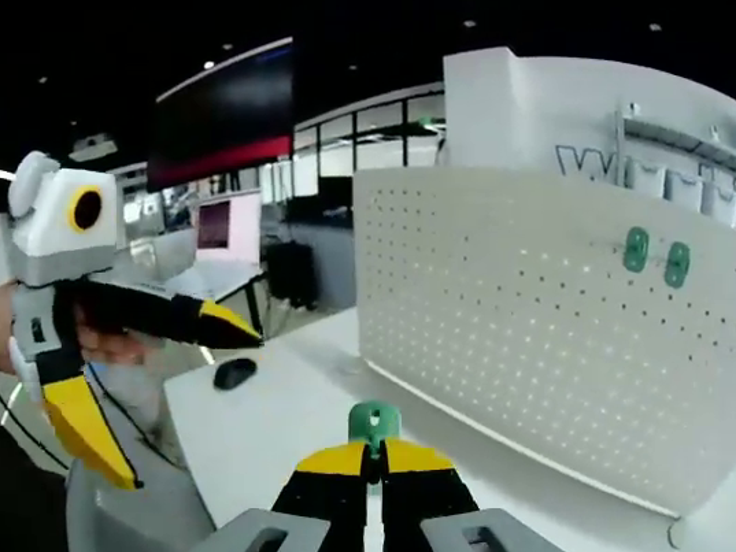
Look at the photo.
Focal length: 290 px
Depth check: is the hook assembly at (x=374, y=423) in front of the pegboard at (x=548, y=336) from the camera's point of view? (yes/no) Yes
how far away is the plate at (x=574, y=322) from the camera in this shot Approximately 25.6 cm
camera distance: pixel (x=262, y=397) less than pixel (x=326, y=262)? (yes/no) Yes
